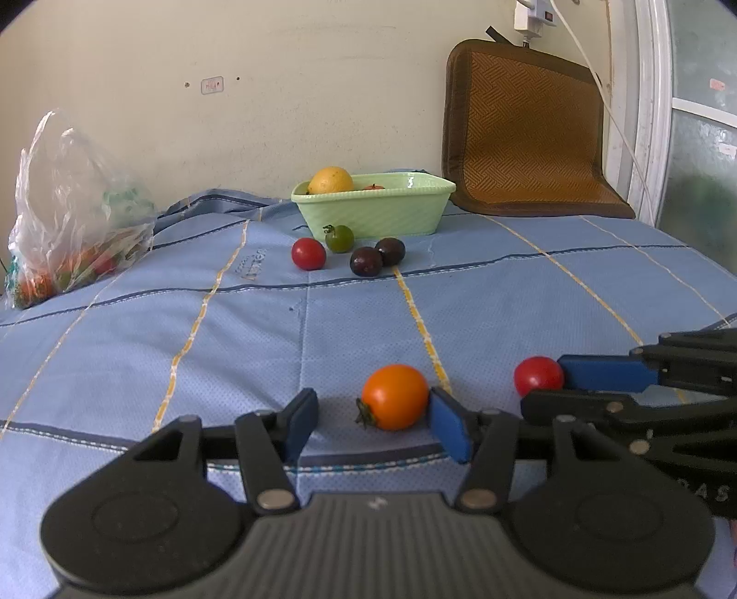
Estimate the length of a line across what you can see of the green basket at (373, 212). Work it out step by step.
True size ≈ 15.4 cm
Edges: (300, 212), (448, 201)
Size in the image = √((448 - 300)² + (212 - 201)²) = 148 px
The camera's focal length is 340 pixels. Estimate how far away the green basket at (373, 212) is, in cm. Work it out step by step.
Distance = focal length · true size / size in the image = 340 · 15.4 / 148 = 35.4 cm
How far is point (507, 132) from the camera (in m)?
0.488
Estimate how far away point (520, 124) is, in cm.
48.3
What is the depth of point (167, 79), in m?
0.342
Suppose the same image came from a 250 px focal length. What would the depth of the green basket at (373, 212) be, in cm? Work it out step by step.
Distance = focal length · true size / size in the image = 250 · 15.4 / 148 = 26.0 cm
